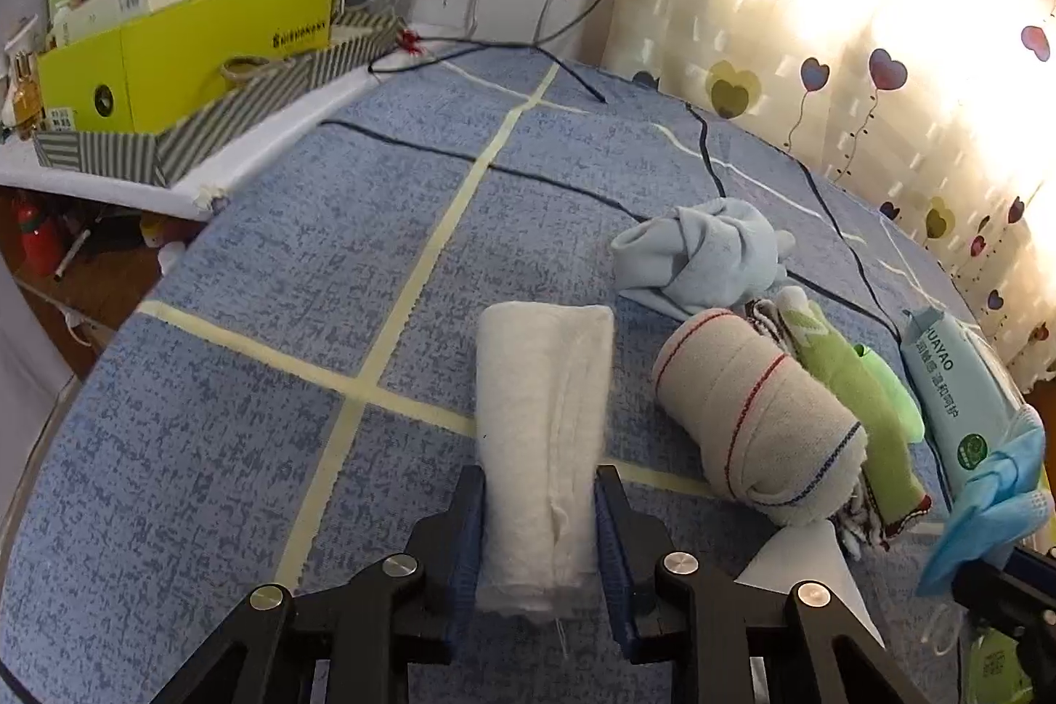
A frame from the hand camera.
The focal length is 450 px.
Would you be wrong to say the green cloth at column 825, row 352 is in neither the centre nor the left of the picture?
No.
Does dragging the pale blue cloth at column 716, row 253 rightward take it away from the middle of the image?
Yes.
